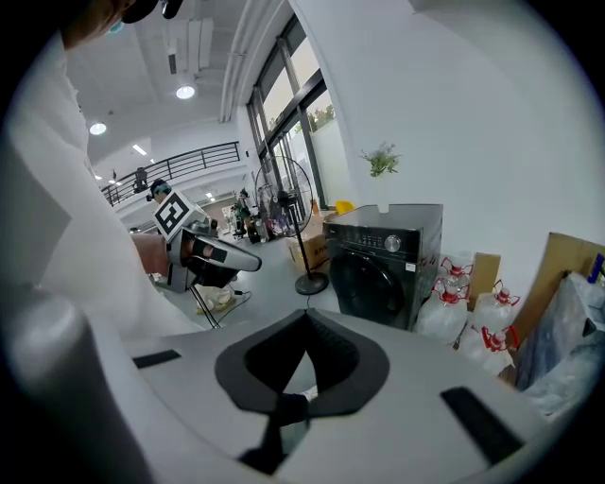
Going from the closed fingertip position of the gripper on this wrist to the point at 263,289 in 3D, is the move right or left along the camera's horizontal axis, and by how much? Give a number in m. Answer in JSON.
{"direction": "left", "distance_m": 0.569}

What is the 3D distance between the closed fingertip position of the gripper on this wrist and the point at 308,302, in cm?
144.1

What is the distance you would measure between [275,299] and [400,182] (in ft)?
5.62

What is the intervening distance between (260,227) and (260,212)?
451 mm

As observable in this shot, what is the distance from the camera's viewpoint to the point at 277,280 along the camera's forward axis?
1.96 meters

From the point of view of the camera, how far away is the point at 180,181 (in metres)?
3.98

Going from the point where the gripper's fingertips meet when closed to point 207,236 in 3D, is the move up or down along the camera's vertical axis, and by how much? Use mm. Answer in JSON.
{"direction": "up", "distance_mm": 60}

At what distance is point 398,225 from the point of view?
0.51 meters

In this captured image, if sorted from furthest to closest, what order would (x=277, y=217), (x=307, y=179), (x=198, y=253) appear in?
1. (x=277, y=217)
2. (x=307, y=179)
3. (x=198, y=253)

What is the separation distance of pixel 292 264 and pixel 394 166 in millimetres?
1954

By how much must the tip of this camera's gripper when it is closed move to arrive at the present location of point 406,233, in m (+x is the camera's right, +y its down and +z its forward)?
(0.375, -0.080, 0.353)

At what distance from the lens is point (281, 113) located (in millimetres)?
2312

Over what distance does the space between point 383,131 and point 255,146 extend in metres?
4.59

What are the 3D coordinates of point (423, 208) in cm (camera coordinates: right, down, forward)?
(64.0, -17.8, 63.9)

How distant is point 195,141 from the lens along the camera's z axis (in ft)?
12.71

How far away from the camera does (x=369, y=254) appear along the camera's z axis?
0.65m

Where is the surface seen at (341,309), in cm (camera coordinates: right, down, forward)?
(29.6, 56.8, 110.5)

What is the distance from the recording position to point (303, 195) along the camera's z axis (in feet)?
9.49

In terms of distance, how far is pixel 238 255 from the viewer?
20.2cm

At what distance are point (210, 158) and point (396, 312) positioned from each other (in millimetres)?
6417

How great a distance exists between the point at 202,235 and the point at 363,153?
81.3 centimetres

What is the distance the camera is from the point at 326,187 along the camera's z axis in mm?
2275

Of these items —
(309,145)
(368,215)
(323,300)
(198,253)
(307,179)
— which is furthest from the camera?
(307,179)

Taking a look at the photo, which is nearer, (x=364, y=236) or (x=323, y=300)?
(x=364, y=236)

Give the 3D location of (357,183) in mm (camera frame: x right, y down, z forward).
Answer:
(533, -591, 1369)

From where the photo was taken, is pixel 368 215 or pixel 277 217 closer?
pixel 368 215

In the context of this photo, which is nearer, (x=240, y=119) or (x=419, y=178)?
(x=419, y=178)
